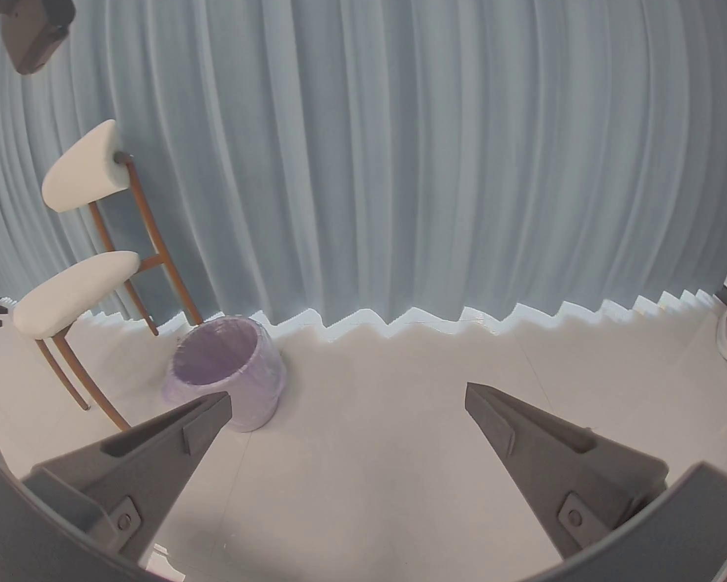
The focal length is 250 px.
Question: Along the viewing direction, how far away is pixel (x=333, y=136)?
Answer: 0.587m

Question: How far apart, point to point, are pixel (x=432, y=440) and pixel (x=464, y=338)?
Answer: 0.378m

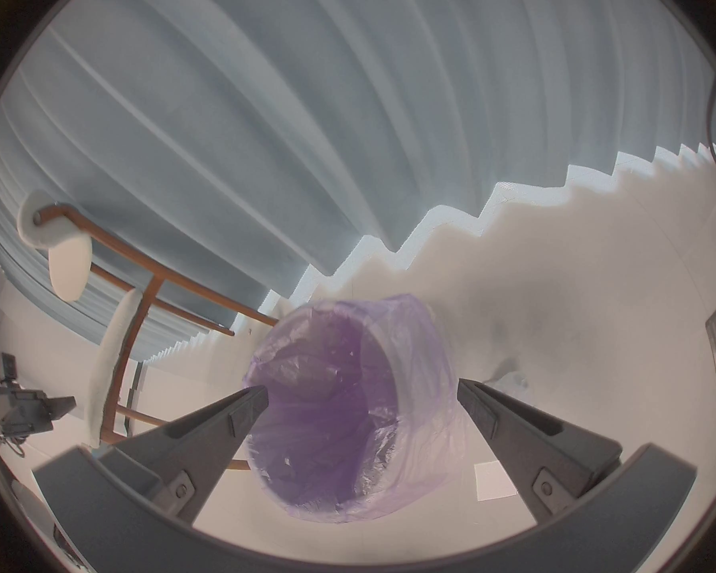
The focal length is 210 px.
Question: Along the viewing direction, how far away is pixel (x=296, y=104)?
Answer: 0.241m

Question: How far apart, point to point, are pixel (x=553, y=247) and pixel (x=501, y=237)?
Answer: 0.117m

